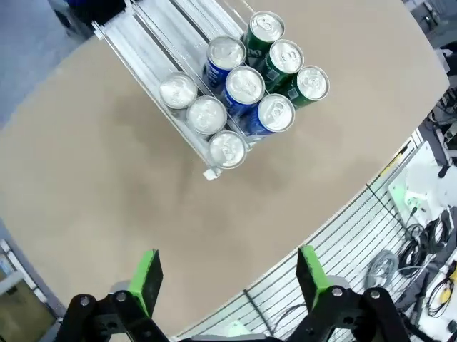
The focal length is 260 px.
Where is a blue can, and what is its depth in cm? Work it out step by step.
Pixel: (273, 117)
Opposite edges: (257, 106), (281, 131)
Size in pixels = √((281 - 257)² + (131 - 106)²) = 35 px
Real size ≈ 4.6 cm
Distance = focal length · real size / size in pixels = 260 · 4.6 / 35 = 34.2 cm
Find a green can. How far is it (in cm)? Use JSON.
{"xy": [265, 28], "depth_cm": 32.3}
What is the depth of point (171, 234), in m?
0.467
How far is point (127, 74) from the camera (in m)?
0.435
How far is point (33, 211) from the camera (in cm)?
42.4
